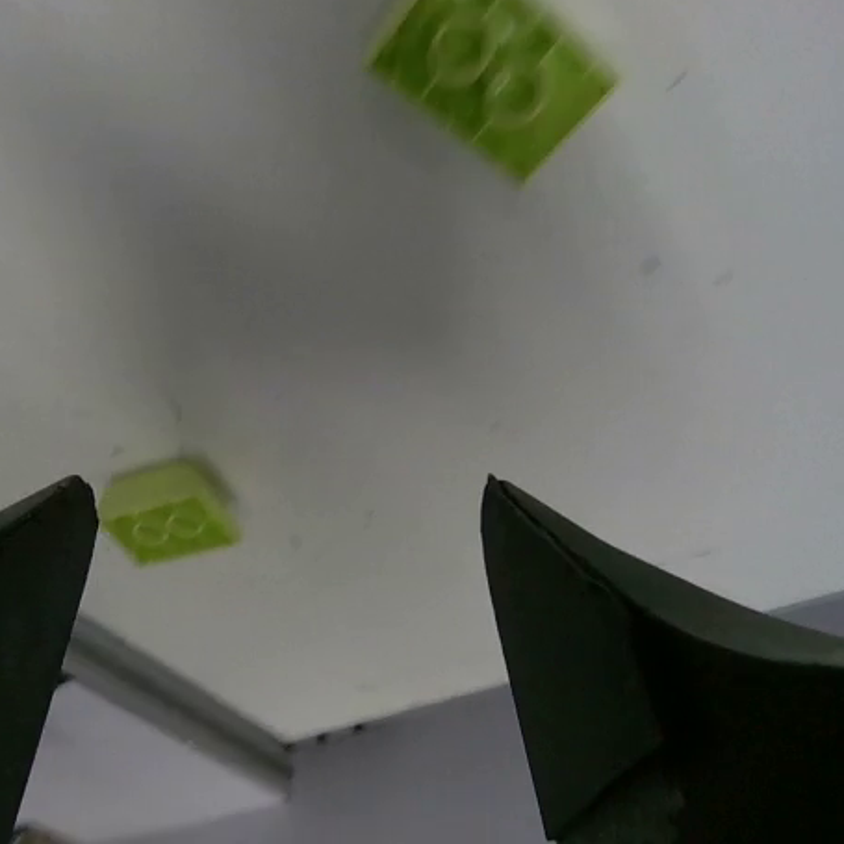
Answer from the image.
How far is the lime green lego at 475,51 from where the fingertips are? About 10.4 cm from the lime green lego at 475,51.
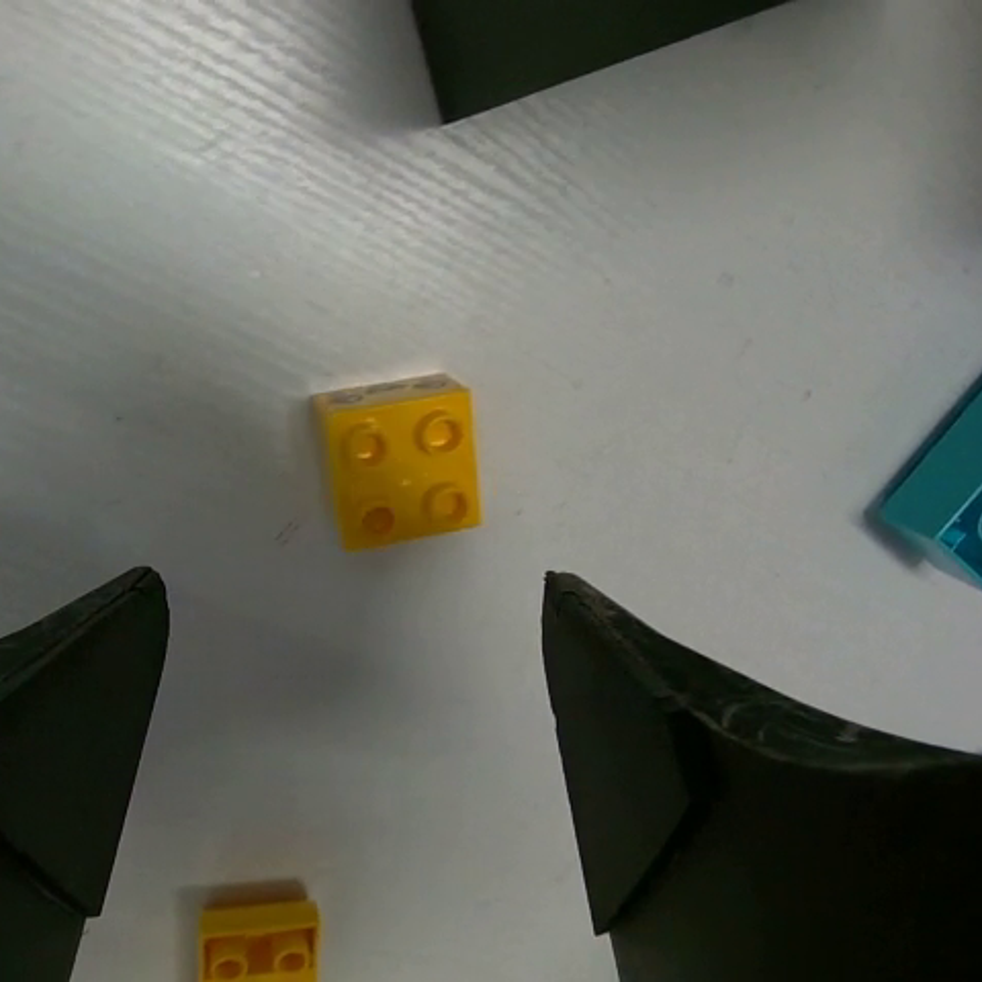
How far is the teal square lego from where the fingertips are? About 16.9 cm from the teal square lego.
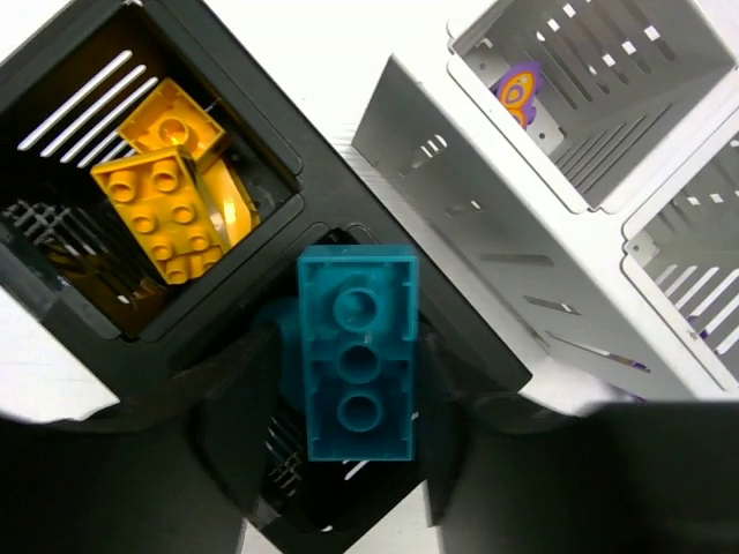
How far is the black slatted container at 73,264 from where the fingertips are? About 9.4 cm from the black slatted container.
